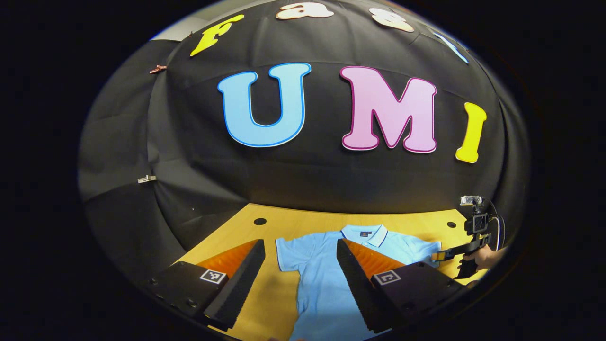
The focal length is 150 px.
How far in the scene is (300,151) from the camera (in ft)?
1.57

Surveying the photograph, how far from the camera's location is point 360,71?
32.0cm

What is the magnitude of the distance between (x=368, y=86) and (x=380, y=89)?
0.04 m

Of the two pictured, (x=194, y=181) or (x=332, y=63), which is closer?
(x=332, y=63)

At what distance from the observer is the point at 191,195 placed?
0.60 metres

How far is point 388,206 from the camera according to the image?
528 millimetres

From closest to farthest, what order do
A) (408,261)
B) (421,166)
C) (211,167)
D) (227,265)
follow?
(227,265)
(408,261)
(421,166)
(211,167)

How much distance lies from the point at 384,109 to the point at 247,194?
2.035 ft

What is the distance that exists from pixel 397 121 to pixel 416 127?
0.07 m

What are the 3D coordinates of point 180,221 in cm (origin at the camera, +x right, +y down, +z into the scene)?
(-62.2, 27.0, 54.9)

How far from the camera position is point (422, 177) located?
1.433ft

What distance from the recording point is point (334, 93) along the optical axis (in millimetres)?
371

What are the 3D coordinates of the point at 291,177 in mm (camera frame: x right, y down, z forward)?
(-38, 13, 536)

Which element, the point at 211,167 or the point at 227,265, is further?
the point at 211,167

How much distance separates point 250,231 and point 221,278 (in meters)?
0.49

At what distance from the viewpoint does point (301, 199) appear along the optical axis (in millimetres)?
578

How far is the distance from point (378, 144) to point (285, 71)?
0.39 m

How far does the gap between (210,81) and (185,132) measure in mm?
285

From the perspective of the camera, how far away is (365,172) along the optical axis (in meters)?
0.48

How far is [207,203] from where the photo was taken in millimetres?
634

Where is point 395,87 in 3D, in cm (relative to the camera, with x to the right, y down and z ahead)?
(27.9, -29.7, 31.6)

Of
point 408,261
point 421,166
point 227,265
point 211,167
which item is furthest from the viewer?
point 211,167

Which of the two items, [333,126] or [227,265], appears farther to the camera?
[333,126]
